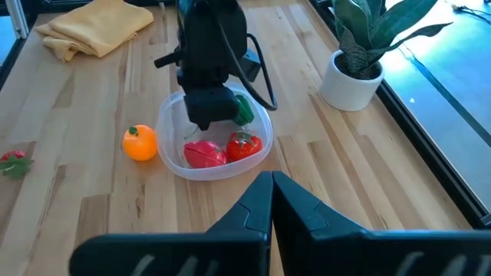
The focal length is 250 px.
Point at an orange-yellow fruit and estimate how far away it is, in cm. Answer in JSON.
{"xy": [140, 137], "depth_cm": 37.2}
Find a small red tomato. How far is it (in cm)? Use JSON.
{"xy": [244, 145], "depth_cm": 37.9}
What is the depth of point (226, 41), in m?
0.271
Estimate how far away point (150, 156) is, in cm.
39.1
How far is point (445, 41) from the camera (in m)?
1.924
